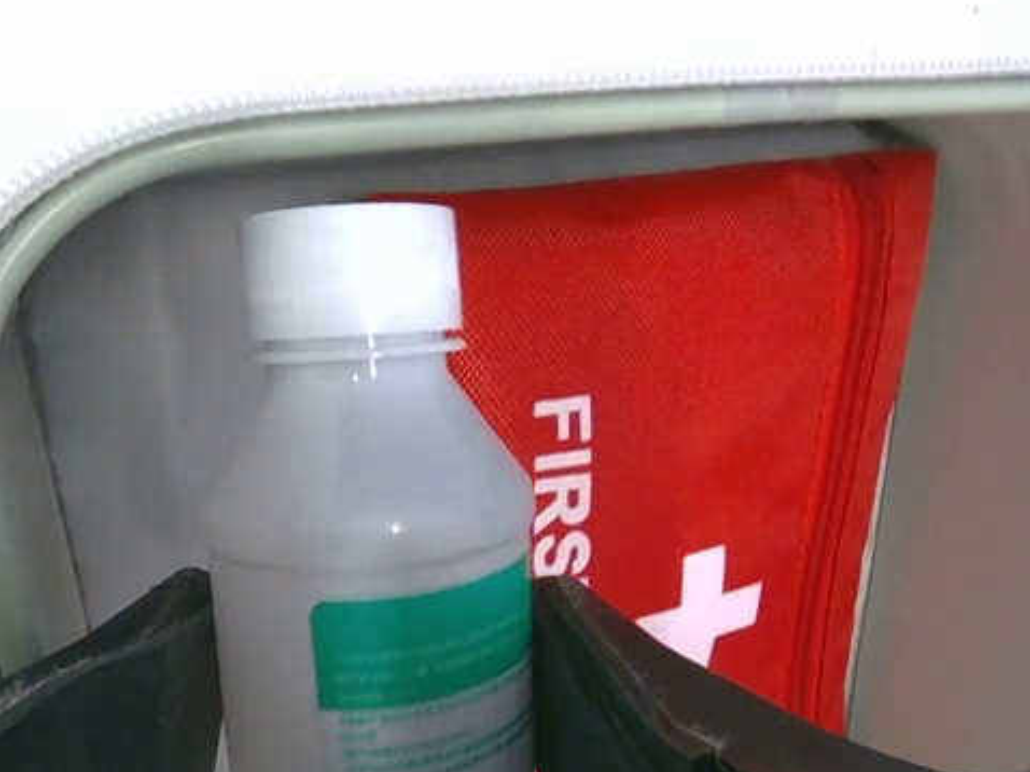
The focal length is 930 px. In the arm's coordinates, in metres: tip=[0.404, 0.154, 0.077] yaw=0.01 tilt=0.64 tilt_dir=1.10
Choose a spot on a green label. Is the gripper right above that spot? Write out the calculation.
Green label: pixel (410, 650)
Where the gripper would land: (372, 596)
Error right in the picture ~ -0.008 m (measured parallel to the ground, though from here the point appears right of the landing spot)
Error up in the picture ~ 0.012 m (measured parallel to the ground, though from here the point appears below the landing spot)
Picture right, in the arm's axes = (cos(yaw), sin(yaw)) = (cos(0.01), sin(0.01)) = (1.000, 0.010)
Picture up, in the arm's axes = (-sin(yaw), cos(yaw)) = (-0.010, 1.000)
Move = error right * picture right + error up * picture up = -0.008 * (1.000, 0.010) + 0.012 * (-0.010, 1.000) = (-0.008, 0.012) m
New position = tip + move = (0.404, 0.154) + (-0.008, 0.012) = (0.396, 0.166) m
Distance to move = sqrt((-0.008)**2 + 0.012**2) = 0.014 m
Lined up (within 0.02 m)? 0.014 < 0.02, so yes
